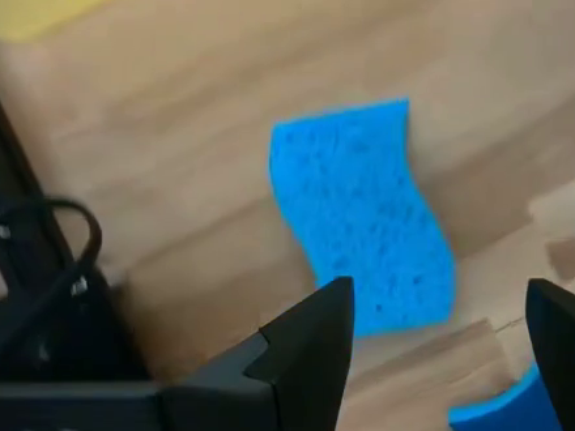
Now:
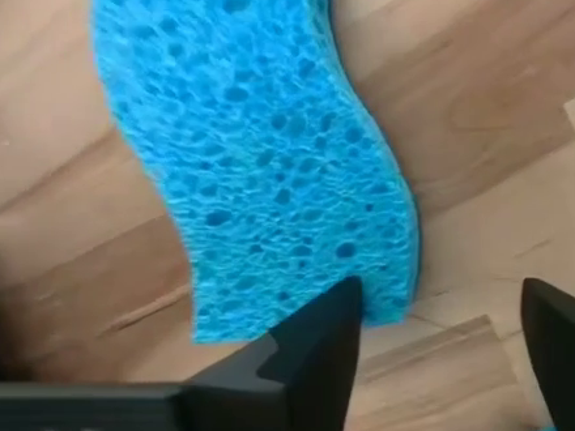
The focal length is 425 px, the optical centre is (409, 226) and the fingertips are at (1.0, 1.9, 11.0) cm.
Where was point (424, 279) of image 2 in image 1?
[453, 296]
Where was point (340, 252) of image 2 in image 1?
[414, 281]
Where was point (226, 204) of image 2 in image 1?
[346, 253]
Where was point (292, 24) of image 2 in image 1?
[393, 157]
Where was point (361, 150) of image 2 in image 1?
[432, 226]
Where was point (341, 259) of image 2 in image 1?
[415, 284]
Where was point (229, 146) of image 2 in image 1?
[350, 221]
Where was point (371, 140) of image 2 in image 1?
[438, 221]
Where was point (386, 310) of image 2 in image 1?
[439, 314]
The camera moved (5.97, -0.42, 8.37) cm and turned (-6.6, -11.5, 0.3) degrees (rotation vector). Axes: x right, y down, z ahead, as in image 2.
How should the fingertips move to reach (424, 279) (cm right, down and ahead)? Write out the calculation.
Match in image 1: (453, 296)
Lens distortion: small
Without the rotation = (453, 296) rotated by (6.6, 11.5, -0.3) degrees = (541, 248)
Parallax in x = 541 - 424 = 117 px
Pixels from centre = 541 - 409 = 132 px
Depth = (focal length * move right - pixels from centre * move ahead) / parallax = (425 * 5.97 - 132 * 8.37) / 117 = (2537.25 - 1104.84) / 117 = 1432.41 / 117 = 12.2 cm
Right of the camera = (x - centre x) * depth / focal length = (424 - 409) * 12.2 / 425 = 0.4 cm
Down from the camera = (y - centre y) * depth / focal length = (279 - 226) * 12.2 / 425 = 1.5 cm
From the fingertips = (right, down, depth) - fingertips = (0.4, 1.5, 12.2) - (1.0, 1.9, 11.0) = (-0.6, -0.4, 1.2) cm
Between the fingers? maybe
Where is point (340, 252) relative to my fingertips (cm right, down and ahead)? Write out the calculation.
Match in image 1: (414, 281)
Lens distortion: small
Without the rotation = (414, 281) rotated by (6.6, 11.5, -0.3) degrees = (501, 232)
Parallax in x = 501 - 340 = 161 px
Pixels from centre = 501 - 409 = 92 px
Depth = (focal length * move right - pixels from centre * move ahead) / parallax = (425 * 5.97 - 92 * 8.37) / 161 = (2537.25 - 770.04) / 161 = 1767.21 / 161 = 11.0 cm
Right of the camera = (x - centre x) * depth / focal length = (340 - 409) * 11.0 / 425 = -1.8 cm
Down from the camera = (y - centre y) * depth / focal length = (252 - 226) * 11.0 / 425 = 0.7 cm
From the fingertips = (right, down, depth) - fingertips = (-1.8, 0.7, 11.0) - (1.0, 1.9, 11.0) = (-2.8, -1.2, 0.0) cm
Between the fingers? maybe
